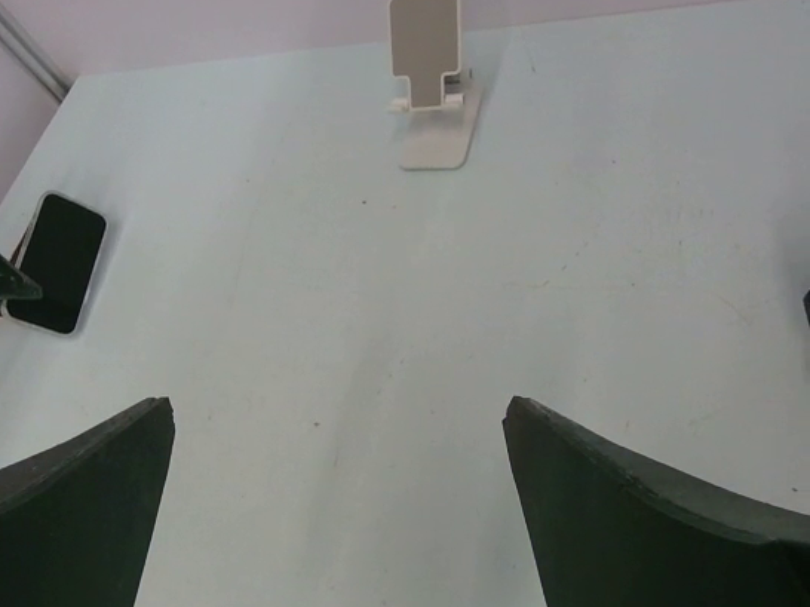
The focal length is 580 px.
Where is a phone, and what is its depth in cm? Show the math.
Position in the image: (60, 250)
Endpoints: (36, 326), (74, 203)
Apparent size = sqrt((74 - 36)**2 + (326 - 203)**2) = 129 px
Actual size ~ 14.4 cm
Distance = focal length * actual size / apparent size = 580 * 14.4 / 129 = 64.7 cm
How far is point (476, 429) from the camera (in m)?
0.42
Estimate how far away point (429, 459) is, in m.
0.42
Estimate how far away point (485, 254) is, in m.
0.48
